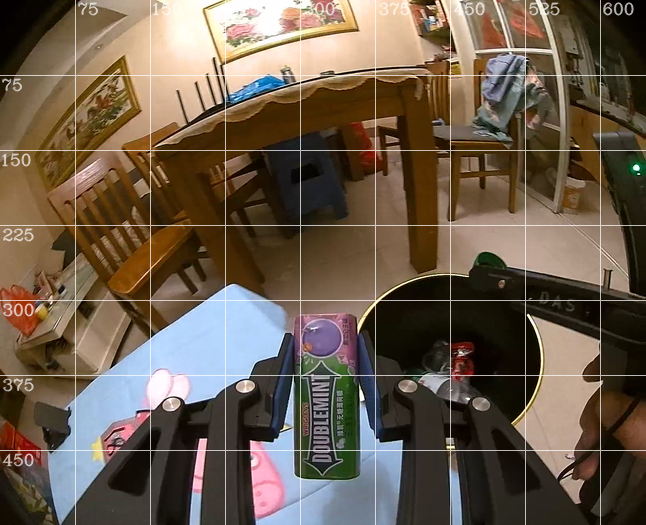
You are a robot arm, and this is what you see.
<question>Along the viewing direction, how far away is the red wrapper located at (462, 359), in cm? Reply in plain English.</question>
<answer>I'd estimate 36.3 centimeters.</answer>
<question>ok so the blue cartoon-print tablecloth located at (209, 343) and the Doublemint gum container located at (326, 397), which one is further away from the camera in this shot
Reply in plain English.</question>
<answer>The blue cartoon-print tablecloth is further away.</answer>
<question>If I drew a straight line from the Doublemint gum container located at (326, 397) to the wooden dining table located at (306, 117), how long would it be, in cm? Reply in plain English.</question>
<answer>About 67.7 centimeters apart.</answer>
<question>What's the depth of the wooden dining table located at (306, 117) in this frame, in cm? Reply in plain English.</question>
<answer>Maybe 56.5 centimeters.</answer>
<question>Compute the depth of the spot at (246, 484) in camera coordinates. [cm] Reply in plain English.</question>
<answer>That's 4.3 centimeters.</answer>
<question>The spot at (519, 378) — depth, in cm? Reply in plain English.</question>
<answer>Depth: 23.2 centimeters.</answer>
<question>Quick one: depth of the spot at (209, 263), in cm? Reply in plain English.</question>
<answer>146.8 centimeters.</answer>
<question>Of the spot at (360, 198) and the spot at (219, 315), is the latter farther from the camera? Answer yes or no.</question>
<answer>No.</answer>
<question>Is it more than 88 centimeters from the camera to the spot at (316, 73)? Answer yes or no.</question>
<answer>Yes.</answer>
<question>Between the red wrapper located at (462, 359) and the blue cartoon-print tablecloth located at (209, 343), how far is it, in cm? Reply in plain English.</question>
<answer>Just about 40.1 centimeters.</answer>
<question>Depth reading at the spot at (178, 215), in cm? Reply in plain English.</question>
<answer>Roughly 110.3 centimeters.</answer>
